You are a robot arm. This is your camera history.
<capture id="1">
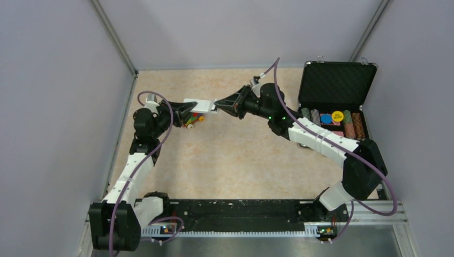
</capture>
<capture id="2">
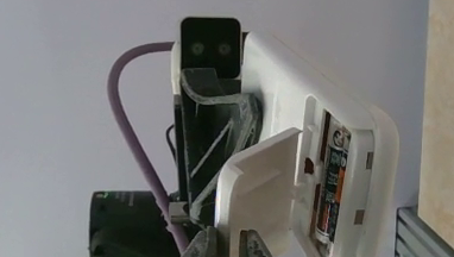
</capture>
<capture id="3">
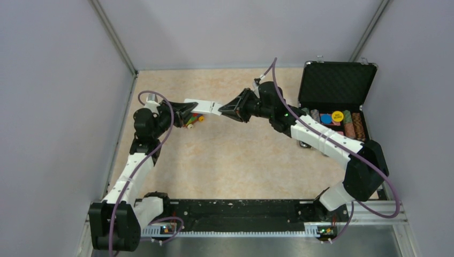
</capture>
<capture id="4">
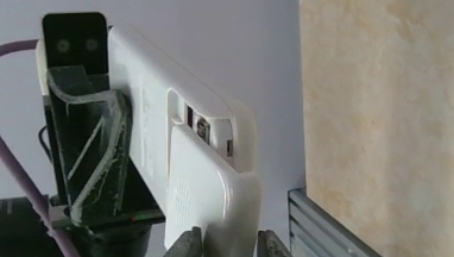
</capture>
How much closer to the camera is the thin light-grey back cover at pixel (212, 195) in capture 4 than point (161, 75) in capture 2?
50.7 cm
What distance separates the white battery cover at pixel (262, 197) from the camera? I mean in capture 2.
15.8 cm
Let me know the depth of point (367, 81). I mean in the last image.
53.7 cm
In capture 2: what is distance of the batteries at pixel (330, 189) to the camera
14.6 cm
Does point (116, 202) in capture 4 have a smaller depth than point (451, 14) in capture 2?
yes
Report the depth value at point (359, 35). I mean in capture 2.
66.3 cm
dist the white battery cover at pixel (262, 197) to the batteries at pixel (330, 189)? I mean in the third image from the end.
2.3 cm
